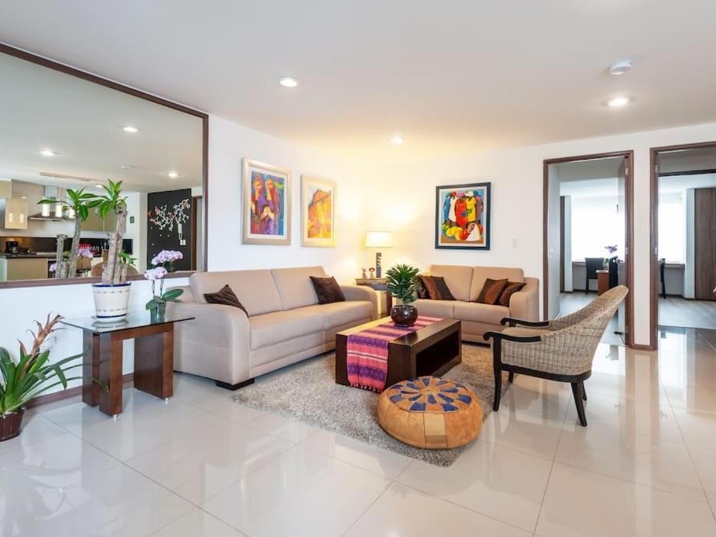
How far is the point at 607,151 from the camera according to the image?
4.47m

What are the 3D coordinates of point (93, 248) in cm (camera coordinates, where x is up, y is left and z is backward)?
(15, 201, -299)

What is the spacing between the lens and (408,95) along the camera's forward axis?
10.7 feet

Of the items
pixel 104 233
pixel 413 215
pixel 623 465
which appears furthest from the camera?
pixel 413 215

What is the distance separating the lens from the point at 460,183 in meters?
5.36

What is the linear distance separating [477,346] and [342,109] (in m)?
2.84

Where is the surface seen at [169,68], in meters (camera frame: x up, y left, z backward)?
(1.44, 1.36, -2.85)

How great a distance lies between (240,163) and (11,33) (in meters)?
2.00

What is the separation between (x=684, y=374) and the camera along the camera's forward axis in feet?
11.2

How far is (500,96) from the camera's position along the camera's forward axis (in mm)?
3281

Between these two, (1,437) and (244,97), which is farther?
(244,97)

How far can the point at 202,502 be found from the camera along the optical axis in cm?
170

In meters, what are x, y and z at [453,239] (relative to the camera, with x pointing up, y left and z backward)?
(0.40, -1.31, -5.42)

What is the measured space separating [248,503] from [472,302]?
3660 millimetres

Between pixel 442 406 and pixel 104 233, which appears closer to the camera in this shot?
pixel 442 406

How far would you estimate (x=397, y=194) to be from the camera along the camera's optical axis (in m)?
5.89

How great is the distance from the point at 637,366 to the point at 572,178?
435 centimetres

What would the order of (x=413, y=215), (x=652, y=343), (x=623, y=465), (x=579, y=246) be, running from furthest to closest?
1. (x=579, y=246)
2. (x=413, y=215)
3. (x=652, y=343)
4. (x=623, y=465)

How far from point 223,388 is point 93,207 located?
1674mm

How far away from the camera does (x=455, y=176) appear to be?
541cm

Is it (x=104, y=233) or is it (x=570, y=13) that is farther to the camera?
(x=104, y=233)

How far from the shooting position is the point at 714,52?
2.54m

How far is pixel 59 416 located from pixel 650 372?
15.3 ft
